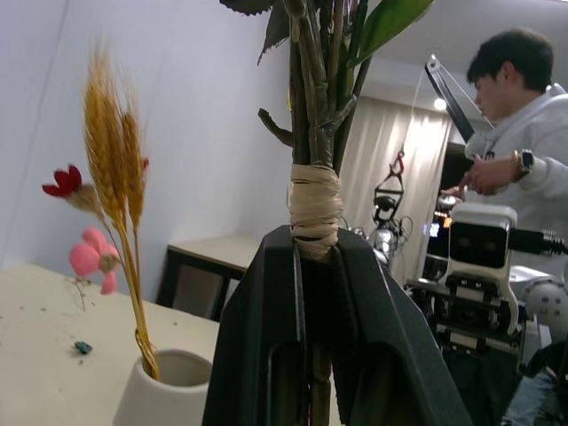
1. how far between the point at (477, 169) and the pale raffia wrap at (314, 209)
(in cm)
95.1cm.
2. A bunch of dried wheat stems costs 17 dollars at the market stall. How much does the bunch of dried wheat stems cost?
17 dollars
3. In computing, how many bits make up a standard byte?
A standard byte is made up of eight bits.
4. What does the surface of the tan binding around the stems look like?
It looks ridged, with strands wound around the stems in bands.
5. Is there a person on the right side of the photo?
Yes, there is.
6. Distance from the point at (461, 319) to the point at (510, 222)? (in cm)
8.2cm.
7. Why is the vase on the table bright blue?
The vase isn't bright blue; it is white or off-white.
